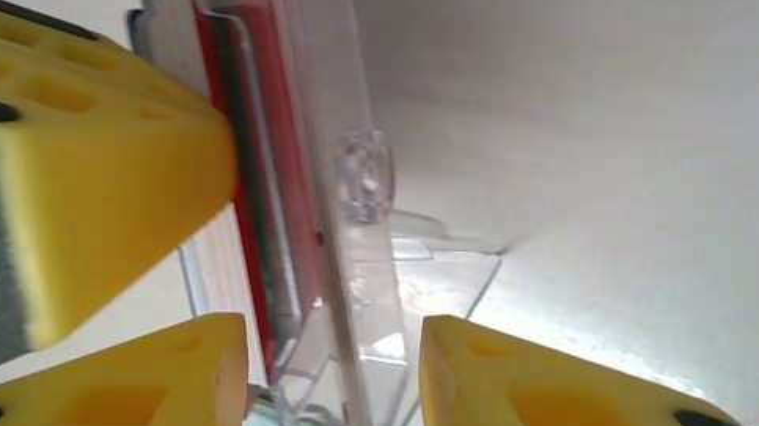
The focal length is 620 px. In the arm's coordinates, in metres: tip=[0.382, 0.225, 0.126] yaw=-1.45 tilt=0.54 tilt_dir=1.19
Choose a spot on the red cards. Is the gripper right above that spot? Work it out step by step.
Red cards: pixel (247, 153)
Spot straight below the gripper: (501, 163)
Error right in the image ≈ -0.028 m
Error up in the image ≈ 0.021 m
Image right, in the arm's axes = (cos(yaw), sin(yaw)) = (cos(-1.45), sin(-1.45)) = (0.121, -0.993)
Image up, in the arm's axes = (-sin(yaw), cos(yaw)) = (0.993, 0.121)
Move = error right × image right + error up × image up = -0.028 × (0.121, -0.993) + 0.021 × (0.993, 0.121) = (0.017, 0.030) m
Goal = tip + move = (0.382, 0.225) + (0.017, 0.030) = (0.399, 0.255) m
Distance to move = √(0.017² + 0.030²) = 0.034 m
Lined up (within 0.02 m)? 0.034 ≥ 0.02, so no
